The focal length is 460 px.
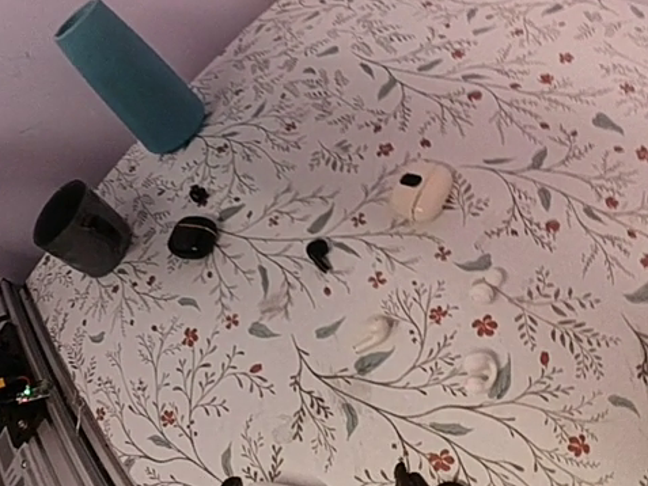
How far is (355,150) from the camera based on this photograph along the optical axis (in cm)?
44.2

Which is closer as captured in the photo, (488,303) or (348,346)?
(488,303)

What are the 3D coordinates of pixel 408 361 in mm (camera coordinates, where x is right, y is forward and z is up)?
(59, 312, -82)

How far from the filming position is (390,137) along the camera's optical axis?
43.2cm

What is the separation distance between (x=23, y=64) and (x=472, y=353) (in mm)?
666

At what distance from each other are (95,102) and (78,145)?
0.239 ft

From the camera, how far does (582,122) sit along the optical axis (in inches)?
13.87

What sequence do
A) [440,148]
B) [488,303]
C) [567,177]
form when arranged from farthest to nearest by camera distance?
[440,148] > [567,177] > [488,303]

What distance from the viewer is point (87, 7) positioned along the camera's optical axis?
1.481ft

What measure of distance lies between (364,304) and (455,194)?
0.12m

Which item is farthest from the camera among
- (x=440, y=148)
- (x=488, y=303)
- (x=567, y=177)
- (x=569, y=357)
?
(x=440, y=148)

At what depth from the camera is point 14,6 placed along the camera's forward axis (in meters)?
0.48

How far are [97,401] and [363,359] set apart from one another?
27.9cm

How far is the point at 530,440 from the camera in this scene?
9.85 inches

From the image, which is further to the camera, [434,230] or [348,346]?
[434,230]

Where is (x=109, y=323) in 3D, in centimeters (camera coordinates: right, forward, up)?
(-23.2, 46.0, -8.6)

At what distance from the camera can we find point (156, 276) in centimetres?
46.5

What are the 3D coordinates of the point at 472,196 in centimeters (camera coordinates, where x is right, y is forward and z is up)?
(12.0, 36.2, 3.8)

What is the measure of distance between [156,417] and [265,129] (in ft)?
1.09

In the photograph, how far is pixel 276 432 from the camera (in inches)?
12.69

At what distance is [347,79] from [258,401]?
0.36 meters

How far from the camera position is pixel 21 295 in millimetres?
580
